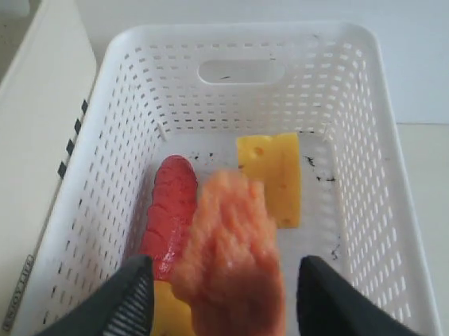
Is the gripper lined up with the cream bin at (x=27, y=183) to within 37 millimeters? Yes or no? no
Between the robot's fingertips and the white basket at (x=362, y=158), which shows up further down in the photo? the robot's fingertips
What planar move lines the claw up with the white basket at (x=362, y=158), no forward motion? 73 millimeters to the right, then 9 millimeters up
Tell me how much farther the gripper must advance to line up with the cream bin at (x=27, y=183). approx. 36 millimeters
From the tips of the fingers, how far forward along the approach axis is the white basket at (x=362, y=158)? approx. 90 millimeters
